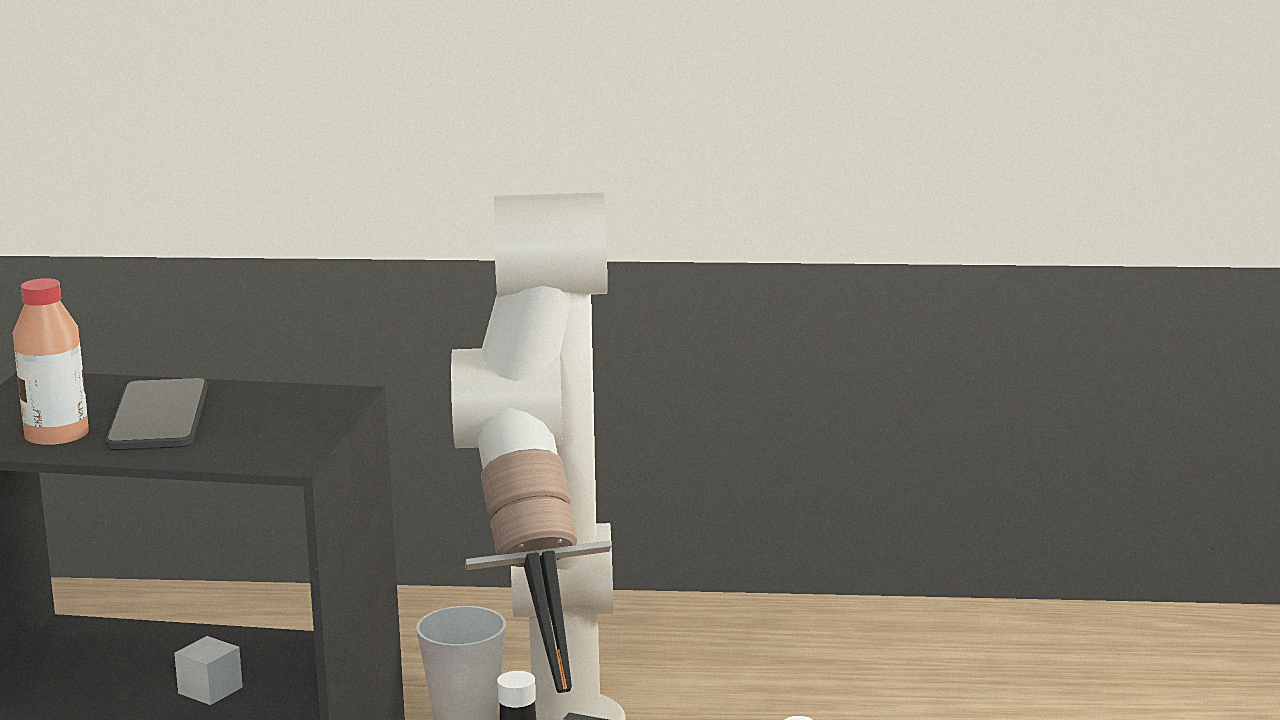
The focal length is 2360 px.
For the cup at (462, 661) and the bottle at (49, 367), whose distance to the camera is larger?
the cup
Now find how far the phone at (157, 414) is from the cup at (462, 661).
0.55 meters
Does the camera see the block at (208, 670) from a shorter distance than the surface at (913, 391)? Yes or no?
yes
So how far is the block at (208, 670) from the surface at (394, 615)?
0.18 meters
The phone at (157, 414) and the surface at (773, 696): which one is nearer to the camera?
the phone at (157, 414)
Less than 4 meters between the lens and the surface at (394, 615)? Yes or no?
yes
depth from camera for the surface at (978, 384)
5.63 meters
